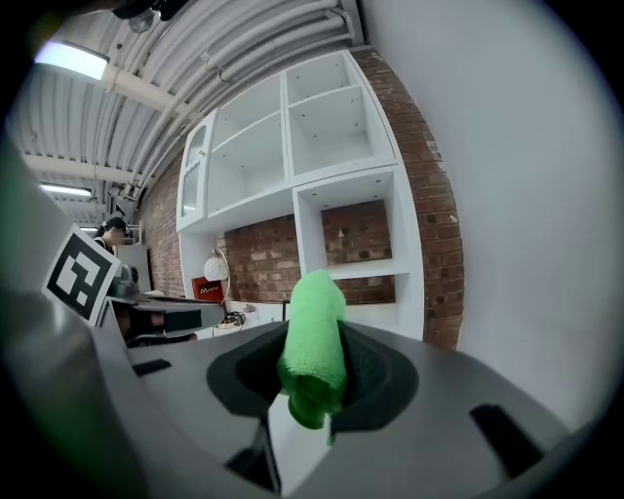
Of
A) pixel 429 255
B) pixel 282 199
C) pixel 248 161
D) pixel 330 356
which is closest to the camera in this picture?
pixel 330 356

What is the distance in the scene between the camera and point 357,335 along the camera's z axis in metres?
0.077

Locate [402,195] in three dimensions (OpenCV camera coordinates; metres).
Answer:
(0.204, -0.126, 0.304)

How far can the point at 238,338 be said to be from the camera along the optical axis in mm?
69

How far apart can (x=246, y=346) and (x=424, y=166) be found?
2.712 feet

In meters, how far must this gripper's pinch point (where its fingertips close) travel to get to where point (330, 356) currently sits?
0.045

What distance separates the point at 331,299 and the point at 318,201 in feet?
1.423

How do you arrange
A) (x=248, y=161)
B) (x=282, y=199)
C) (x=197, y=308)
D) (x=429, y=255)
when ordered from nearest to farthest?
(x=197, y=308)
(x=282, y=199)
(x=429, y=255)
(x=248, y=161)

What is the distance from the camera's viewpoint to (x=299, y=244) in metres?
0.388

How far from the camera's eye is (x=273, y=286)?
790 millimetres

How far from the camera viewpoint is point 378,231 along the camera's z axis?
606mm

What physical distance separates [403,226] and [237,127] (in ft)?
3.412

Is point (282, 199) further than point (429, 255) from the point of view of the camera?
No

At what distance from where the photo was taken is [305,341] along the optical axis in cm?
7.1

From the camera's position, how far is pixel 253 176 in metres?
0.747

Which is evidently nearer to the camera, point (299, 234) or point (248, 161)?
point (299, 234)

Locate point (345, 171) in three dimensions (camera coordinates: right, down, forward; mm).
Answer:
(79, -199, 345)

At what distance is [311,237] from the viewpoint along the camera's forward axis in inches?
17.86

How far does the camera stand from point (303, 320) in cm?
8.8

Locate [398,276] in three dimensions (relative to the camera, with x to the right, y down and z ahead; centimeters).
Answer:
(27.3, 8.9, 44.1)

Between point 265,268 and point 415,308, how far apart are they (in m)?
0.725

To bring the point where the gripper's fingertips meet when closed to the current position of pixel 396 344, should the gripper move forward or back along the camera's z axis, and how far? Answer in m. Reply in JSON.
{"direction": "back", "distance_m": 0.045}

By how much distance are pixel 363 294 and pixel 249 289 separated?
26.20 inches

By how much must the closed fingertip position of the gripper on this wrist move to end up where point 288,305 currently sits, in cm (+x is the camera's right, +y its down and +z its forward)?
(-11.7, 21.0, 55.0)

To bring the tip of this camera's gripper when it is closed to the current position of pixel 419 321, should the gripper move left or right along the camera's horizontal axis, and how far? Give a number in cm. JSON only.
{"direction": "right", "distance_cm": 26.1}

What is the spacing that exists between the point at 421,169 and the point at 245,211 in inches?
30.80
